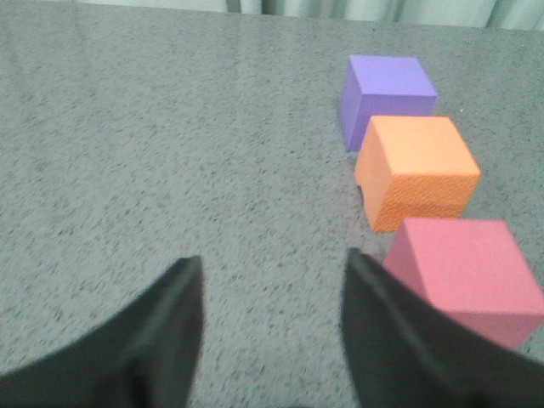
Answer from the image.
please estimate depth for the surface at (212, 143)
[millimeters] Return JSON. -> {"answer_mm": 364}
Any idea how far the surface at (361, 213) is from the surface at (53, 355)? [millimeters] Return JSON. -> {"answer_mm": 268}
Would you say the surface at (178, 76) lies more than 630 millimeters from where the camera is? Return JSON. -> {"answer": false}
Is the surface at (361, 213) less than 500 millimeters away from where the picture was taken? Return JSON. -> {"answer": true}
In this picture, how far from the camera is the surface at (53, 355)? [millimeters] Return JSON. -> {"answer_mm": 71}
How far into the scene is the surface at (121, 279), counting from the camera? [millimeters] Return JSON. -> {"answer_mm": 264}
Camera distance of the surface at (222, 359)? [millimeters] Return JSON. -> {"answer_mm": 233}
How far is the surface at (414, 76) located from the surface at (178, 76)? [millimeters] Return JSON. -> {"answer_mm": 235}
